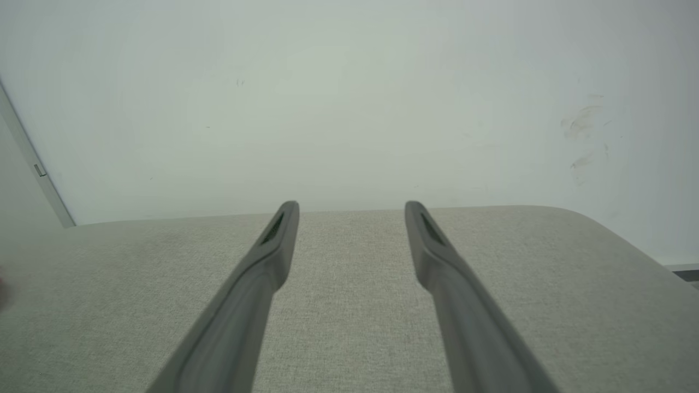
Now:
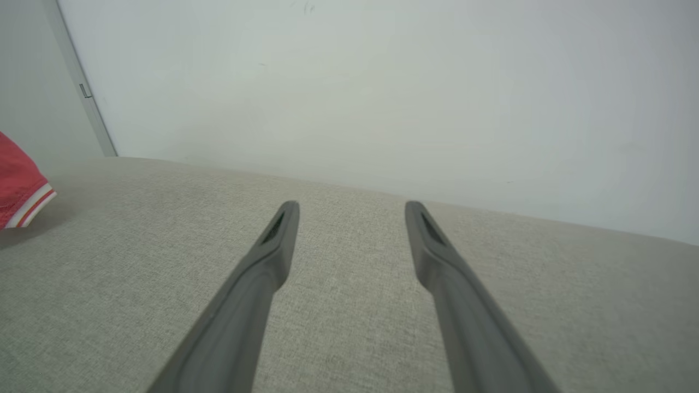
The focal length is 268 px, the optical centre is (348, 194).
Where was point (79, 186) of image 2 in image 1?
[63, 253]
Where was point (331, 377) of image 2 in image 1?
[285, 320]
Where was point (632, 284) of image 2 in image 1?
[477, 235]
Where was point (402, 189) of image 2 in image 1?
[340, 207]
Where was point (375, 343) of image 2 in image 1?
[312, 297]
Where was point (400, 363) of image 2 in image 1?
[326, 304]
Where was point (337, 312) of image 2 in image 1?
[287, 288]
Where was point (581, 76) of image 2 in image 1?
[442, 105]
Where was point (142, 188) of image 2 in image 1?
[122, 244]
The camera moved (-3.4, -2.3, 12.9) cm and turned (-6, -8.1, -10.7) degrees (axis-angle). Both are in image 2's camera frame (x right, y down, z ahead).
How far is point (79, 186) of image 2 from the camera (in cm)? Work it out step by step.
Match in image 1: (63, 253)
Lens distortion: too large to triangulate
Depth by eye ~ 38.3 cm
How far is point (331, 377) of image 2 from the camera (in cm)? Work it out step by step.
Match in image 1: (285, 320)
Lens distortion: small
With the camera's turn undone = (285, 320) rotated by (6, 8.1, 10.7) degrees = (307, 275)
Shift in y = 275 - 377 = -102 px
Pixels from centre = 275 - 194 = 81 px
Depth = (focal length * move down - pixels from centre * move ahead) / shift = (268 * (-2.3) - 81 * 12.9) / (-102) = (-616.4 - 1044.9) / (-102) = -1661.3 / (-102) = 16.3 cm
